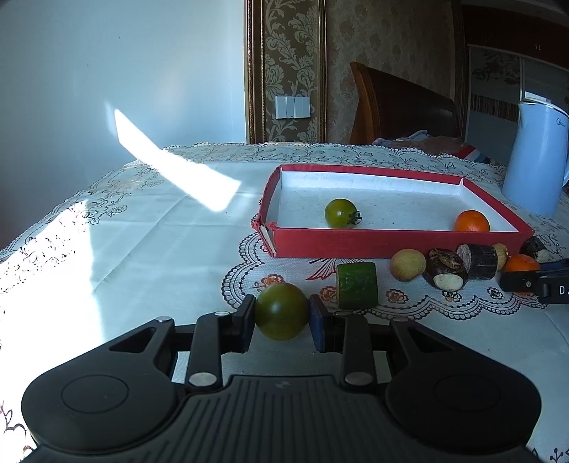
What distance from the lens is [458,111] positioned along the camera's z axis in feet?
7.33

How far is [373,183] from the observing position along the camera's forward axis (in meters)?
0.38

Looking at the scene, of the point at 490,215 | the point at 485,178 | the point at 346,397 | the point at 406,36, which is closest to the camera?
the point at 346,397

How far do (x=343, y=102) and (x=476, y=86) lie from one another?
289.2 centimetres

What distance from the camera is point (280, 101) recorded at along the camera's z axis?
0.91 metres

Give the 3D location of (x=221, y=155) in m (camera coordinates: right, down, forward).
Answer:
(-0.140, -0.189, 0.590)

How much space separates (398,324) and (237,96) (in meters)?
0.92

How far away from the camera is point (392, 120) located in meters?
1.27

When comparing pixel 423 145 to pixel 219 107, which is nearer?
pixel 219 107

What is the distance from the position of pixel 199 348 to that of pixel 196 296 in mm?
119

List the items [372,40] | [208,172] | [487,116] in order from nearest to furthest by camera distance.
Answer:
[208,172] < [372,40] < [487,116]

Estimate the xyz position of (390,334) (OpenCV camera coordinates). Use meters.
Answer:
(0.040, 0.036, 0.088)

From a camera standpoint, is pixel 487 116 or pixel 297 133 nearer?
pixel 297 133

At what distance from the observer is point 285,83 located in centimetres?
89.4

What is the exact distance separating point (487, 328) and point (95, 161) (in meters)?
0.97

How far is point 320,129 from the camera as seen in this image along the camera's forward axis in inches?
42.91

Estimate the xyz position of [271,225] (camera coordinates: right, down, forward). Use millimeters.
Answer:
(-8, -9, 210)

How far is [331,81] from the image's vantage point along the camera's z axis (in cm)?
107.9

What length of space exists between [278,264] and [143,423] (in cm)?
18.9

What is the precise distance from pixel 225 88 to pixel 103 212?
2.202 ft

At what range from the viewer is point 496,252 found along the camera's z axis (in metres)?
0.20

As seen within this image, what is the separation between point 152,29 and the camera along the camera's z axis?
0.58 m

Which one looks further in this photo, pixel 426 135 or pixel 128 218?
pixel 426 135
